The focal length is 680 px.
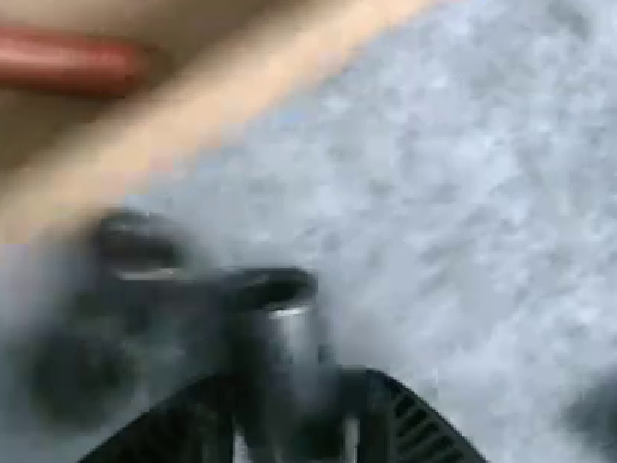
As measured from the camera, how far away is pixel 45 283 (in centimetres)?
11.9

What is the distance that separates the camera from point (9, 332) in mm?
122

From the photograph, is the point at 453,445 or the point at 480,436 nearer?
the point at 453,445

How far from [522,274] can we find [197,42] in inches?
2.58

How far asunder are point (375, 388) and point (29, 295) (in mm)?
63

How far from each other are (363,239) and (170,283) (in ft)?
0.111

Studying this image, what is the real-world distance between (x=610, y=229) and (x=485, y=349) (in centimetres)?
2.9

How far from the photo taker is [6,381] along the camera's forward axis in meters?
0.125

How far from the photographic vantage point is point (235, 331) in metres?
0.107

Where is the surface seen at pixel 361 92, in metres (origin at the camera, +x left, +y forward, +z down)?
(-0.008, 0.108, -0.022)

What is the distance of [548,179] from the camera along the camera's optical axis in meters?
0.112

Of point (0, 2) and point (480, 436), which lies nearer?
point (0, 2)

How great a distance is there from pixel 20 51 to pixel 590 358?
107 mm

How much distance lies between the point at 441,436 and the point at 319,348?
2.3 cm

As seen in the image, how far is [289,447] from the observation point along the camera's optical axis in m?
0.109

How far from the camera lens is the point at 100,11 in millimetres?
104

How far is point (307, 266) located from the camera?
117 millimetres

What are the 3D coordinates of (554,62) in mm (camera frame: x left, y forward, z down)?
(-37, 107, -26)

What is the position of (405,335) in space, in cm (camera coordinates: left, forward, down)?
(-1.7, 12.1, 1.9)

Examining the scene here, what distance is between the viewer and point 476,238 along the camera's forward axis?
11.5 cm
